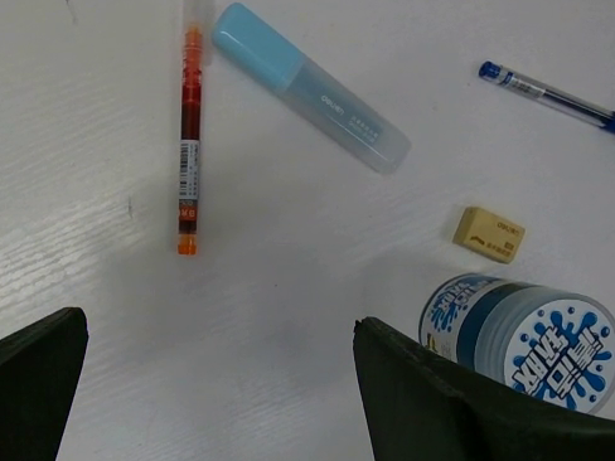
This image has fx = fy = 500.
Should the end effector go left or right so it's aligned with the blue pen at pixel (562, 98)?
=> right
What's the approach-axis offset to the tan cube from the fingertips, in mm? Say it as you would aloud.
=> one hundred eight millimetres
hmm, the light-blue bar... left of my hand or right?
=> right
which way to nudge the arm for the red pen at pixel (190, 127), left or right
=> left
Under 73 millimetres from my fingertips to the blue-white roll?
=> no
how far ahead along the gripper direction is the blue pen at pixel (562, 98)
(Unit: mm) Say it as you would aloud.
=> one hundred seventy millimetres
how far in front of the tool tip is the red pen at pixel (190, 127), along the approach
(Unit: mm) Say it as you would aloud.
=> one hundred twenty-nine millimetres
